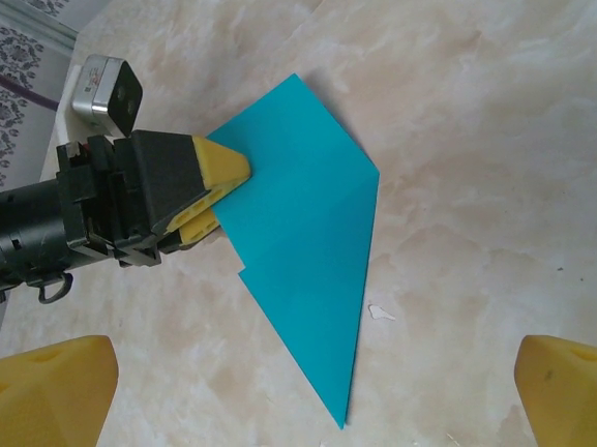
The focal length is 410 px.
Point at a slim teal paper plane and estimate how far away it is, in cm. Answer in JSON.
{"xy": [297, 224], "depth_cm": 23.9}
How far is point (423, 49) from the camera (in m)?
0.24
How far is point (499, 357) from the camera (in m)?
0.17
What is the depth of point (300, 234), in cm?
23.7
